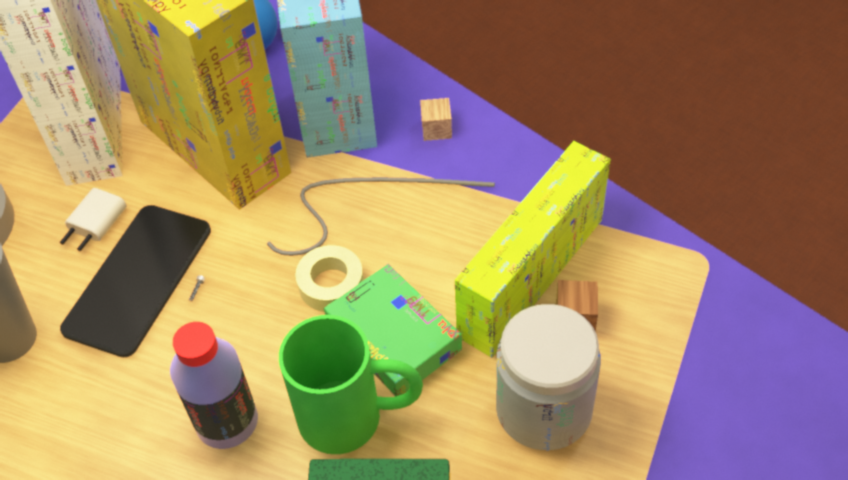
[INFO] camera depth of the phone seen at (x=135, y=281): 0.935 metres.
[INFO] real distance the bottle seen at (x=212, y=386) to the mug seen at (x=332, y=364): 0.110 metres.
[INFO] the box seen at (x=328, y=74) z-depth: 0.943 metres.
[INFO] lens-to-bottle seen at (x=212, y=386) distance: 0.775 metres.
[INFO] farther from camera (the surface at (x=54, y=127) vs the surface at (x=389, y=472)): The surface at (x=54, y=127).
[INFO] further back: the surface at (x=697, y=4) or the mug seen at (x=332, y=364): The surface at (x=697, y=4).
